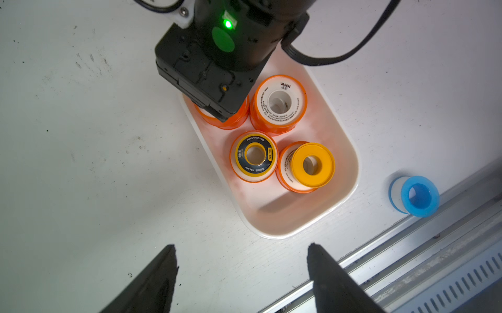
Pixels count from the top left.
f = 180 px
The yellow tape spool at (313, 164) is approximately 5.7 centimetres in width.
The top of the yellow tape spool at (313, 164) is 4.5 centimetres above the work surface.
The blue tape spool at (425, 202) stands 2.3 centimetres high.
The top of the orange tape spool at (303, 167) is 4.5 centimetres above the work surface.
